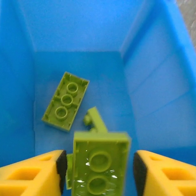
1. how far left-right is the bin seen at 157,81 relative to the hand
5.7 cm right, approximately.
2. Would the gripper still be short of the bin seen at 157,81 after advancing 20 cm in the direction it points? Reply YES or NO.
NO
